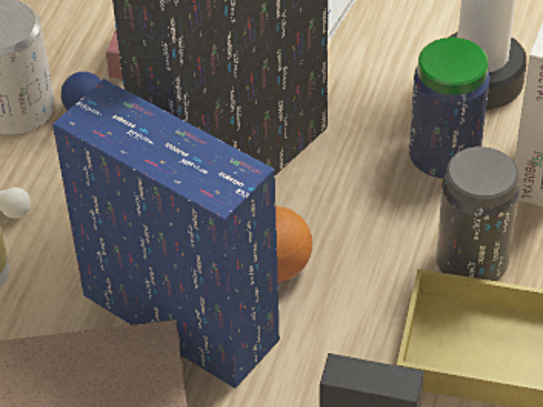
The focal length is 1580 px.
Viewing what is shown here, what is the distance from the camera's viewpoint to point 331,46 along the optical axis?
1540mm

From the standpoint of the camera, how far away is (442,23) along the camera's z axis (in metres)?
1.558

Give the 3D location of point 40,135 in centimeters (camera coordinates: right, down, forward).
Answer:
(-21.5, -6.3, 146.9)

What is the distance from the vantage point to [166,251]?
1.199 meters

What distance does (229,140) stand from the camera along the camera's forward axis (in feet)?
4.361

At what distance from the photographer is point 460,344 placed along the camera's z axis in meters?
1.297

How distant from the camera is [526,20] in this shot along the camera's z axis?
1558 mm

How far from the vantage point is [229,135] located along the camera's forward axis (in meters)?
1.326

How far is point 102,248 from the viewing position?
1263mm

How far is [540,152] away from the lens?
4.428 feet
